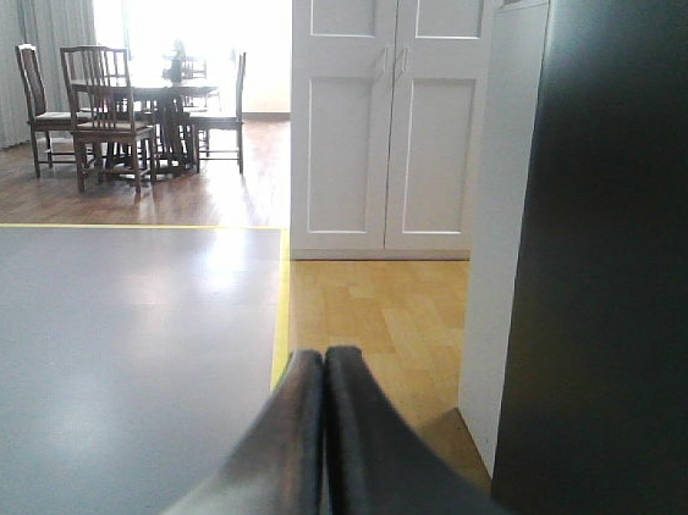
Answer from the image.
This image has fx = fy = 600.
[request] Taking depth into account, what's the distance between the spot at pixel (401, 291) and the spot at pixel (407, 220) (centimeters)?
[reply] 44.7 centimeters
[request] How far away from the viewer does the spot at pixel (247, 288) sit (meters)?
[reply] 2.565 meters
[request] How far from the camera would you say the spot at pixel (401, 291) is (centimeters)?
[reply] 249.9 centimeters
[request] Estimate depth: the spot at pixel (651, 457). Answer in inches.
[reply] 29.8 inches
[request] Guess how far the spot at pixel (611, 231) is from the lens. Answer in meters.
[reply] 0.836 meters
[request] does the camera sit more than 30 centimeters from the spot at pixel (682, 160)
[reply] yes
